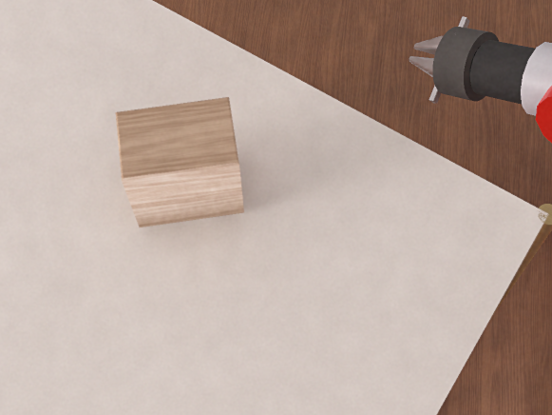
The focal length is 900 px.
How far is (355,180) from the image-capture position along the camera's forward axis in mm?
500

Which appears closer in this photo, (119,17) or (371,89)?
(119,17)

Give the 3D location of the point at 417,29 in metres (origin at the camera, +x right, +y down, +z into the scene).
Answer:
(0.182, -0.229, 1.157)

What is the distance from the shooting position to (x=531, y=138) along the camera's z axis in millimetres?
1090

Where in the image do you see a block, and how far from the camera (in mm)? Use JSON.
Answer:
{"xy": [180, 162], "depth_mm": 439}

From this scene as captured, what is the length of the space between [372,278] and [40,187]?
0.189 metres

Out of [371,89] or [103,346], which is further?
[371,89]

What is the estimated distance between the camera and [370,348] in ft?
1.513

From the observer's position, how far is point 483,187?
0.498m

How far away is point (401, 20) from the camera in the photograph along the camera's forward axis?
1.162 meters

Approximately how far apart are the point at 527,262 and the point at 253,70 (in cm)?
20.0

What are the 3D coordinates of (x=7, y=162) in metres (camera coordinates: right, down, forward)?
(-0.151, -0.025, 0.507)

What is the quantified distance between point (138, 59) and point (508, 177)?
64.6cm

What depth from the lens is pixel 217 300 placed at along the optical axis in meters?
0.472

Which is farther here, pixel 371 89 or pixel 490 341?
pixel 371 89

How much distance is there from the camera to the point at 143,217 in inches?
18.80

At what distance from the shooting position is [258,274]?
1.568ft

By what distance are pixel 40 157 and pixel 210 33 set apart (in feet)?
0.408
